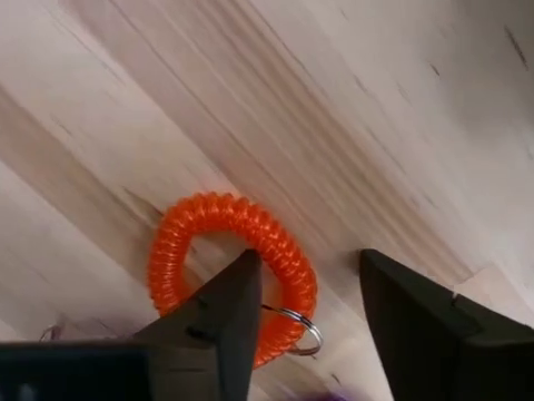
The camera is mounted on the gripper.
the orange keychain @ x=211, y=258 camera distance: 10.5 centimeters
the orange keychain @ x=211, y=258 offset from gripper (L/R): left 3.1 centimeters
